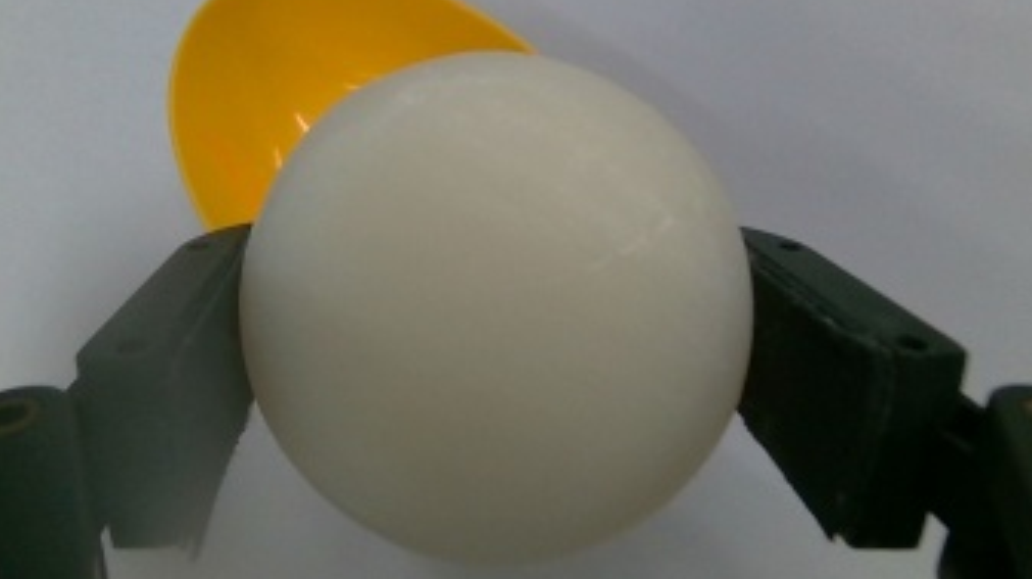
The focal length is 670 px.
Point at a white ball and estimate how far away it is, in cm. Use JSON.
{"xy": [497, 304], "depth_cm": 6.6}
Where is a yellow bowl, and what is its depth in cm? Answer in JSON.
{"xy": [307, 29], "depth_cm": 15.8}
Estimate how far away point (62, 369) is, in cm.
19.2
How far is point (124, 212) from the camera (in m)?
0.201
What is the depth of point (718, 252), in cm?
7.1
